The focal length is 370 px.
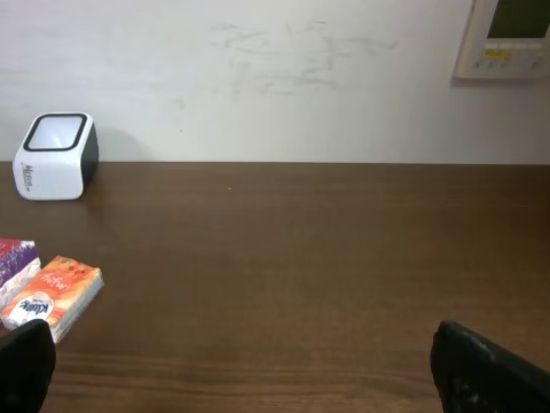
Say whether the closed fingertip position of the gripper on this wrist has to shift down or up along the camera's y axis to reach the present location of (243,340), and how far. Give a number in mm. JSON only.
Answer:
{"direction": "down", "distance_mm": 76}

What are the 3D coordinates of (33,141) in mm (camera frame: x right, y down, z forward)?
(-333, -90, 480)

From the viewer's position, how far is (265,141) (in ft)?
2.026

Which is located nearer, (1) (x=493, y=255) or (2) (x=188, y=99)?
(1) (x=493, y=255)

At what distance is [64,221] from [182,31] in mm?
314

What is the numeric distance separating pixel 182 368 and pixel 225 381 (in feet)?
0.112

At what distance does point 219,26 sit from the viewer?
527mm

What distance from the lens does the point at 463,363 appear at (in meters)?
0.085

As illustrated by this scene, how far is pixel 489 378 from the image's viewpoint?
7.6 centimetres

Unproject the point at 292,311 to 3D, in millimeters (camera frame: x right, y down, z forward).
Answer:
(15, 94, 339)

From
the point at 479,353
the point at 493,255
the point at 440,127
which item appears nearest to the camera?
the point at 479,353

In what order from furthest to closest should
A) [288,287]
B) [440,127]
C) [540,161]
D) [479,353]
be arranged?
[540,161], [440,127], [288,287], [479,353]

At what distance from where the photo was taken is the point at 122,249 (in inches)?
15.76

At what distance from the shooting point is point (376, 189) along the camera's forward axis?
1.851 feet

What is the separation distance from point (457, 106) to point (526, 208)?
18.7 centimetres

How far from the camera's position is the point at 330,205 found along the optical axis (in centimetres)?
51.4

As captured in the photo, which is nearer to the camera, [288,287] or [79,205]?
[288,287]

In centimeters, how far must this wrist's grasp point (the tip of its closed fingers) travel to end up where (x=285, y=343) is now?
22.6

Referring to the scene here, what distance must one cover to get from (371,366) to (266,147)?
15.97 inches

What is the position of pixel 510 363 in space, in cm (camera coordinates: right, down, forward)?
(4.4, 2.9, 7.4)

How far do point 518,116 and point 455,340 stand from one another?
0.671 metres

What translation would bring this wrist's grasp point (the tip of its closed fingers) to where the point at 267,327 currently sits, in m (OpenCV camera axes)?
(0.003, 0.069, 0.224)

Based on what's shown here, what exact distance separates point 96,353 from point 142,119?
40.0 cm

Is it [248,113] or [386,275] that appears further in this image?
[248,113]

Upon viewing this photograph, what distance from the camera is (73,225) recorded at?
0.435 metres

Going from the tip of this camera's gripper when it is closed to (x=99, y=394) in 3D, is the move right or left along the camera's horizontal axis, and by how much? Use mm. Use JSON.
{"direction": "left", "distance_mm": 115}

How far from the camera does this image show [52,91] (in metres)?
0.543
